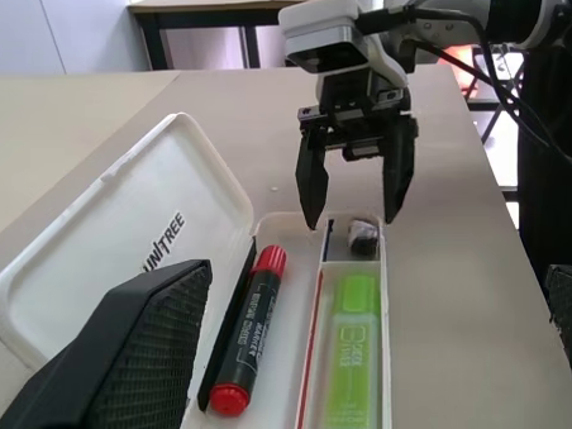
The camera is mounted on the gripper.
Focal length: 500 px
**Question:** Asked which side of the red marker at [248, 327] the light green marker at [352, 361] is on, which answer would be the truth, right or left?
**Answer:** right

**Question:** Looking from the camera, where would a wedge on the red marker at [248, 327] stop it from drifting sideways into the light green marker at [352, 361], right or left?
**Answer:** right

